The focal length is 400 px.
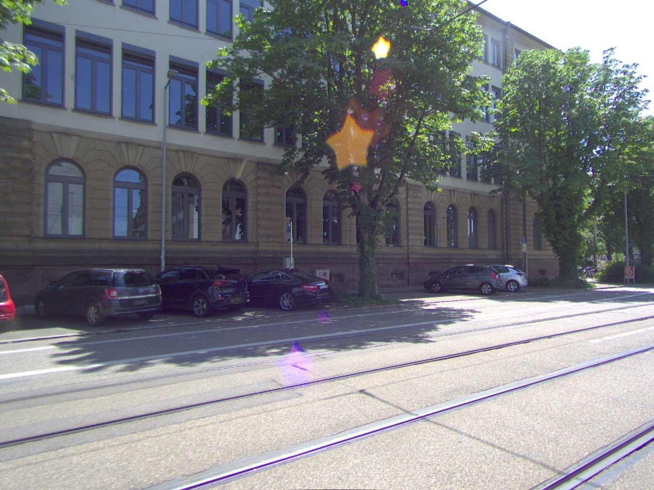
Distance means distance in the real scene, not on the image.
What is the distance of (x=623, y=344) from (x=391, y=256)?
1732cm

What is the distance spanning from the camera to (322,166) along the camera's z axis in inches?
733

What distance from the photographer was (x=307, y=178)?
70.4ft

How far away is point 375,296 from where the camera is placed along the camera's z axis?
51.0 ft

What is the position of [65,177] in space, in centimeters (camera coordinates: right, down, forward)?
(-1010, -253, 1592)

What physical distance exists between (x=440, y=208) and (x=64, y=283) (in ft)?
71.7

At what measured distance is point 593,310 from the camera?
11.2 m

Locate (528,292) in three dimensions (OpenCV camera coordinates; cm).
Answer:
(920, 208, 1805)

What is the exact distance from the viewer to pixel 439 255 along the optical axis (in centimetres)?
2652

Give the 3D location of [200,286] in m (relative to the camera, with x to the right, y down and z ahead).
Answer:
(-3.83, 1.23, 12.36)

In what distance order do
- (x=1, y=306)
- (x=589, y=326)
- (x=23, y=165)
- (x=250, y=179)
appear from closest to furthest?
(x=589, y=326) < (x=1, y=306) < (x=23, y=165) < (x=250, y=179)

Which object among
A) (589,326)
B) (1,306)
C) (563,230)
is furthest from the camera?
(563,230)

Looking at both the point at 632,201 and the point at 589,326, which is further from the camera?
the point at 632,201

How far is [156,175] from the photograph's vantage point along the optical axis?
17.4m

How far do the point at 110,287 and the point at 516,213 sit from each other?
29.4 metres

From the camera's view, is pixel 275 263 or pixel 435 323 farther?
pixel 275 263

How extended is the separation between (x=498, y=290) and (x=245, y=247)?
12459mm

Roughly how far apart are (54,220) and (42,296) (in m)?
6.20

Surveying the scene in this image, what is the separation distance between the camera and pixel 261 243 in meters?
19.8

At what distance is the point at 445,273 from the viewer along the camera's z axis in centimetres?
2059

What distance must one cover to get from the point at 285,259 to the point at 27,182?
9841 millimetres

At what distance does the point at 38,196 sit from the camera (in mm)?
15227

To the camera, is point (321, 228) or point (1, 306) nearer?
point (1, 306)
